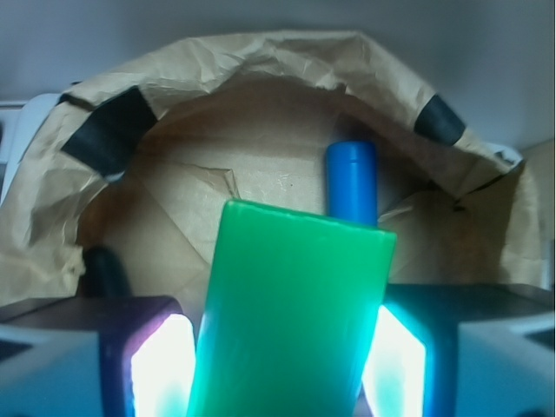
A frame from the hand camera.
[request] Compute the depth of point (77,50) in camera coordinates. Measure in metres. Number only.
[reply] 0.168
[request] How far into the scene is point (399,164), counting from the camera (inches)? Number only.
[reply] 8.4
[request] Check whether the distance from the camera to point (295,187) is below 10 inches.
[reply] yes
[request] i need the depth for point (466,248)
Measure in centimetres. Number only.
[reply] 18.3
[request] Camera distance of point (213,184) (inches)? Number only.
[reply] 8.4
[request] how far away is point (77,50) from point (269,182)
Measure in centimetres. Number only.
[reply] 15.2
